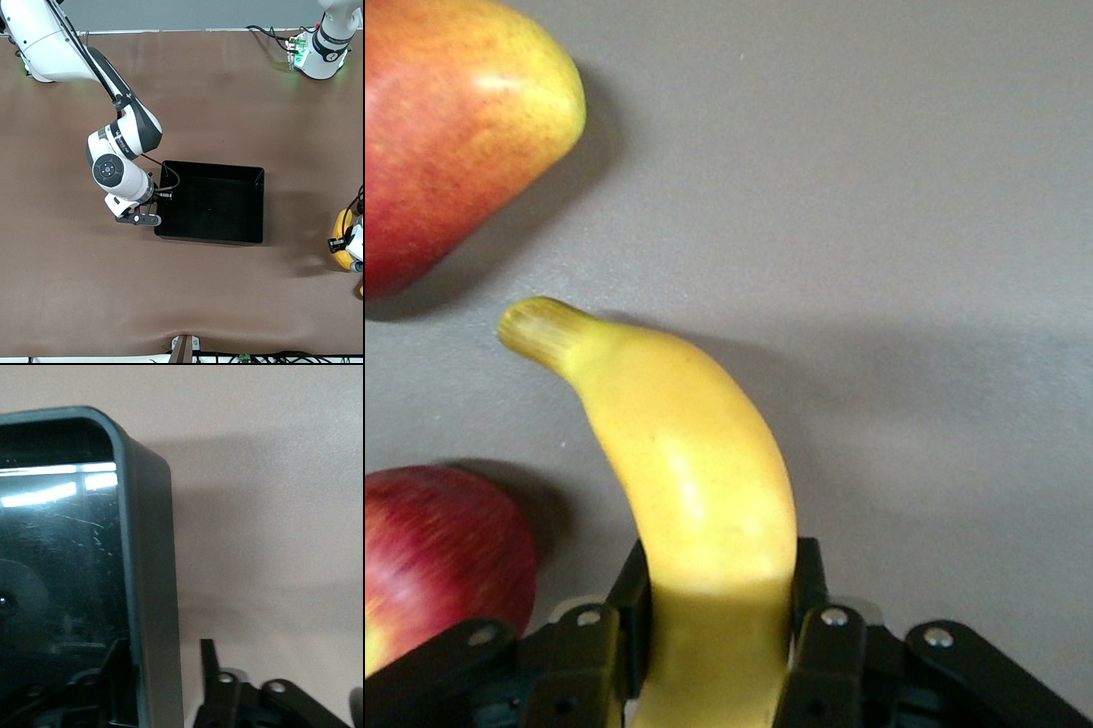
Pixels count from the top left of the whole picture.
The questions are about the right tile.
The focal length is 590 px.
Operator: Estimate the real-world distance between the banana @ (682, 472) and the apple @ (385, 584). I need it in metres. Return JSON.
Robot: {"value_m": 0.077}
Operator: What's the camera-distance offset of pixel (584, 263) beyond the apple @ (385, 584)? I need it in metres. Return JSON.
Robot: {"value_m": 0.059}
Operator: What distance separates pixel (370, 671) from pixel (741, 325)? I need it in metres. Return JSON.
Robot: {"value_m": 0.136}
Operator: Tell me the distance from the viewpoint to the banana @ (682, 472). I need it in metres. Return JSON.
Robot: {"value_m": 0.131}
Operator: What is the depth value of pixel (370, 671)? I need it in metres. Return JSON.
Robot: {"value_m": 0.141}
